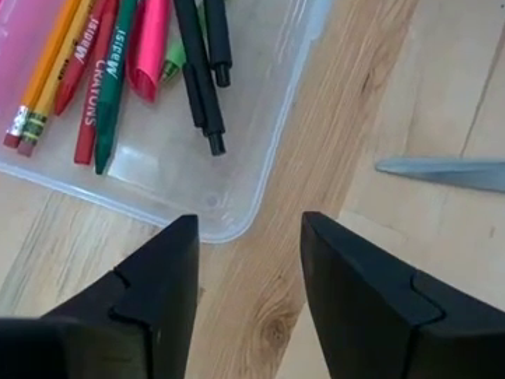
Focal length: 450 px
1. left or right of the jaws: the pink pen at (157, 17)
left
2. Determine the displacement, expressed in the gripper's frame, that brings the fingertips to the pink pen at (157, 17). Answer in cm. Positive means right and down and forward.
(-3.7, -4.4, 13.1)
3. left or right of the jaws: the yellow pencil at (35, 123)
left
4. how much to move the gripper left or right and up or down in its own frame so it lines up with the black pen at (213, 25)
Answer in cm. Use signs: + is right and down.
(-1.0, -4.1)
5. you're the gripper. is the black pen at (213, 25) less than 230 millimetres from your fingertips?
Yes
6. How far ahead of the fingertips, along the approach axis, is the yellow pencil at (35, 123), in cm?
10.9
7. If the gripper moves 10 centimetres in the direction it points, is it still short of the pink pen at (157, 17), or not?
Yes
